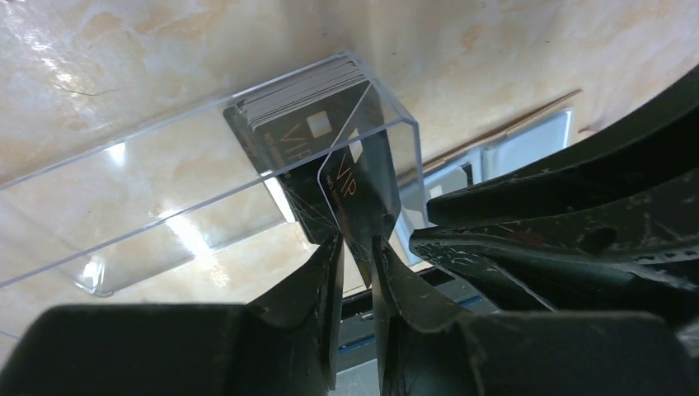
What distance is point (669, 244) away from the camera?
0.233 ft

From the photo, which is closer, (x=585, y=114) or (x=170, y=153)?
(x=170, y=153)

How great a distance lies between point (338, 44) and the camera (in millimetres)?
159

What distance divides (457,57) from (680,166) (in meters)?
0.113

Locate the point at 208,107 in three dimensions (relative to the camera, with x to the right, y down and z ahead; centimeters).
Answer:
(-6.7, -4.1, 16.0)

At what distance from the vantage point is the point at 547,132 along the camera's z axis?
23.6 centimetres

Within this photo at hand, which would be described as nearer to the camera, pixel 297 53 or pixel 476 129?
pixel 297 53

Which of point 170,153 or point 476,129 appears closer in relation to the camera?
point 170,153

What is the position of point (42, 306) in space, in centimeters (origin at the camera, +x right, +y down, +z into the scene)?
(-18.8, 6.5, 21.1)

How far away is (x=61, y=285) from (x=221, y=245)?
0.091 meters

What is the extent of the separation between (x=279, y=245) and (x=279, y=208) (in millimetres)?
36

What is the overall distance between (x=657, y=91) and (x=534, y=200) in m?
0.214

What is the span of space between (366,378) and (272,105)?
428 millimetres

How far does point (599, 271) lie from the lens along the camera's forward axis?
10.2cm

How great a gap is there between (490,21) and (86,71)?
17.9cm

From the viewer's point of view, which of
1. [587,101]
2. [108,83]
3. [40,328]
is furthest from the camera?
[587,101]

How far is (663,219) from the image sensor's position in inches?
2.95

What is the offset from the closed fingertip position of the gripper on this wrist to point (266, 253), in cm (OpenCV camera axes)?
(-6.0, 1.9, 9.4)

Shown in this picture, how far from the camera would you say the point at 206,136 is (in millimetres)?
169

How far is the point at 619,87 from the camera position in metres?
0.239

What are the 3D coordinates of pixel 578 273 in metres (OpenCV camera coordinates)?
(0.068, 0.023, 0.107)

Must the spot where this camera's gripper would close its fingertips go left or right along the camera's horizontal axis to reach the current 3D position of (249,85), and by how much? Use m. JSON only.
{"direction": "left", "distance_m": 0.047}

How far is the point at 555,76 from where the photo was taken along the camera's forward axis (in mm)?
214

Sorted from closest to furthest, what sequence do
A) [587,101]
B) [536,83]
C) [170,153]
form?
[170,153]
[536,83]
[587,101]

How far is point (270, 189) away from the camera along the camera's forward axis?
0.674 feet

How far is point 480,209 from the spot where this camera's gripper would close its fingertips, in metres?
0.054

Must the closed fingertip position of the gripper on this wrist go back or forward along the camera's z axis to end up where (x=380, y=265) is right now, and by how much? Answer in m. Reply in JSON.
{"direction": "back", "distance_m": 0.040}
